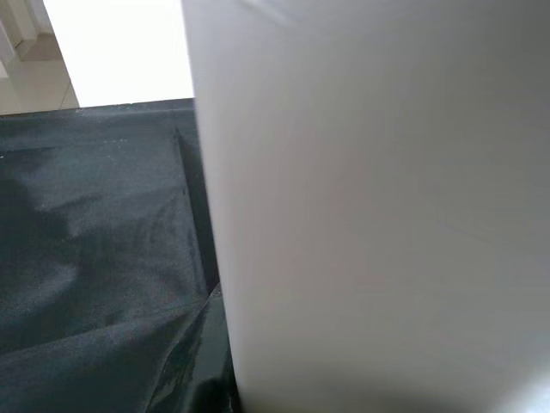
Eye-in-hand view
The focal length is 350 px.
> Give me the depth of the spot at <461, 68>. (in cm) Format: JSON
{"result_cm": 3}
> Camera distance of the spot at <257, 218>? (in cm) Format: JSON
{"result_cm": 5}
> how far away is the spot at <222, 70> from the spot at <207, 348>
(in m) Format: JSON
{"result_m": 0.05}
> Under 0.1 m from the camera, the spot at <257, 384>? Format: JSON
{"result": true}
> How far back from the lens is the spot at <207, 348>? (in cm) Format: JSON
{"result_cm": 6}
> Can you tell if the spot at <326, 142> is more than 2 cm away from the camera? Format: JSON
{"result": true}
